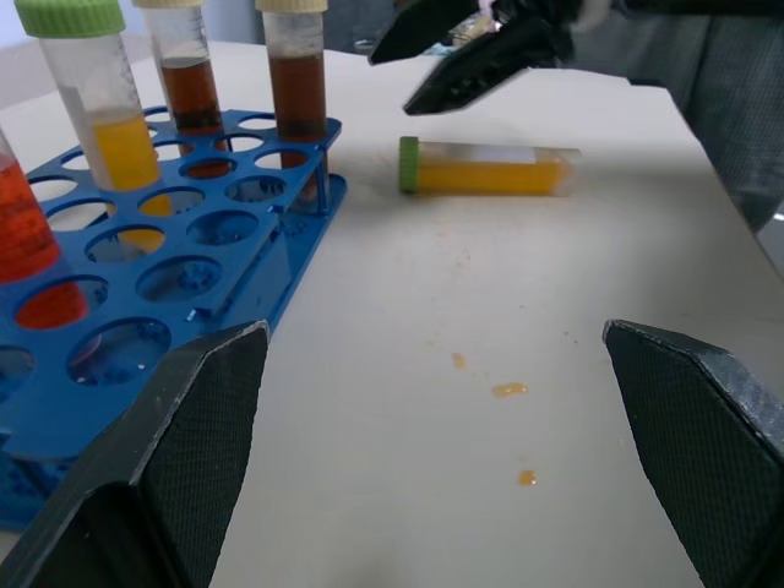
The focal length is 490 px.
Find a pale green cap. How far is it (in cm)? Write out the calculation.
Location: (409, 143)
Edges: (408, 137), (408, 192)
Apparent size = 192 - 137 = 55 px
Physical size ~ 3.5 cm
Depth = focal length * physical size / apparent size = 490 * 3.5 / 55 = 31.2 cm
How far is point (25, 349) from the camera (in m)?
0.14
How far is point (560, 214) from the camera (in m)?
0.30
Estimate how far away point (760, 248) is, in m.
0.28
